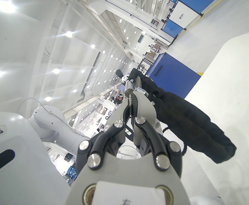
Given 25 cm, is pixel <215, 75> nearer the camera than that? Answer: No
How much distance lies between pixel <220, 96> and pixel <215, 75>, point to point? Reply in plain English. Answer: Estimated: 14.7 cm.
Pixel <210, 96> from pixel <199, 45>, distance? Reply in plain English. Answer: Somewhere around 267.1 cm.
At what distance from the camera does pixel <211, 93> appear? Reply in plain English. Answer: I'd say 41.6 cm.
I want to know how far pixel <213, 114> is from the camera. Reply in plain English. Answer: It's roughly 35.7 cm from the lens.
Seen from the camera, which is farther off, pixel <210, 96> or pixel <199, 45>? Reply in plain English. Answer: Looks like pixel <199, 45>.
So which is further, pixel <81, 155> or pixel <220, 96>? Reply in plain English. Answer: Pixel <220, 96> is further away.
